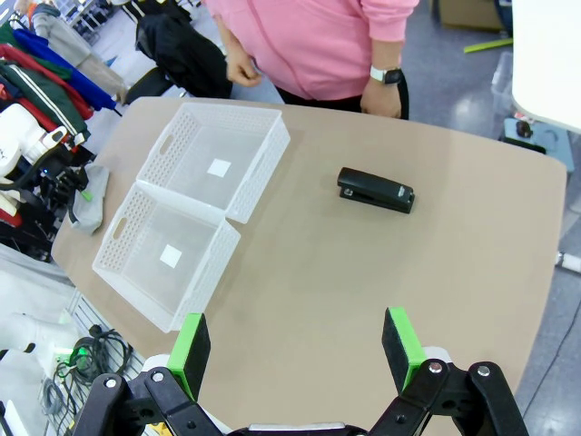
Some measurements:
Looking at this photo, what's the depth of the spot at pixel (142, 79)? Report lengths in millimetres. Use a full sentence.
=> The distance from the camera to the spot at pixel (142, 79) is 2071 mm.
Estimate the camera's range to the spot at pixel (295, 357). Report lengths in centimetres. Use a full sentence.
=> From the lens, the spot at pixel (295, 357) is about 46.3 cm away.
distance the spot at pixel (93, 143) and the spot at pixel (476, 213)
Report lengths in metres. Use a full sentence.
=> Measured in 3D, the distance from the spot at pixel (93, 143) to the spot at pixel (476, 213) is 3.295 m.
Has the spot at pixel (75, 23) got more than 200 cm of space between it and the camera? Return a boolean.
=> True
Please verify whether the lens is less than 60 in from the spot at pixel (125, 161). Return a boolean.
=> True
